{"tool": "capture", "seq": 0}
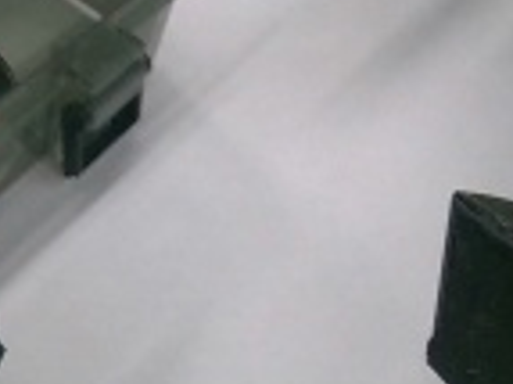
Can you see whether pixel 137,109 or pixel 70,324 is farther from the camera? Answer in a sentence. Depth comparison of pixel 137,109 and pixel 70,324: the farther is pixel 137,109.
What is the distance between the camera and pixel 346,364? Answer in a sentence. The range from the camera to pixel 346,364 is 7.6 inches.
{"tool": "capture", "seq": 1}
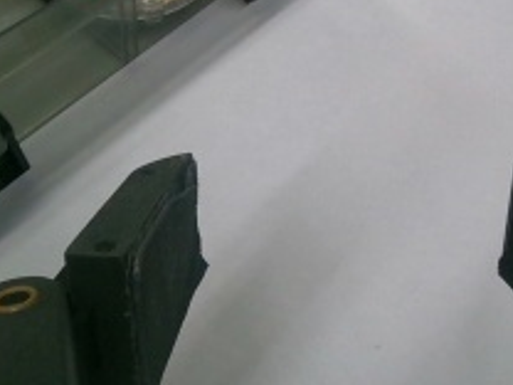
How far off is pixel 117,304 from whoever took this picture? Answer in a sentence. The camera sees pixel 117,304 at a depth of 2.9 inches.
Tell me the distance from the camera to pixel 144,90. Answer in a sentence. Pixel 144,90 is at a depth of 6.7 inches.
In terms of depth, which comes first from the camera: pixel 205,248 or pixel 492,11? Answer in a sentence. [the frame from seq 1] Out of pixel 205,248 and pixel 492,11, closest to the camera is pixel 205,248.
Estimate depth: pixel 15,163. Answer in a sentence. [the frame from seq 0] Pixel 15,163 appears at a camera distance of 7.1 inches.
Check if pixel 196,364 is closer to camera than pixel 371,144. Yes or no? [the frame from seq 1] yes
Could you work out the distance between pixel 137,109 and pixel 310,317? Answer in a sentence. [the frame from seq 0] The straight-line distance between pixel 137,109 and pixel 310,317 is 2.7 inches.
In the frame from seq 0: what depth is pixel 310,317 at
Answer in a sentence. The picture puts pixel 310,317 at a depth of 7.7 inches.
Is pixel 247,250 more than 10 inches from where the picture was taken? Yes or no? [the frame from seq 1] no
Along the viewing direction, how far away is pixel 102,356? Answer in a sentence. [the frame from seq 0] Seen from the camera, pixel 102,356 lies at a depth of 6.8 inches.
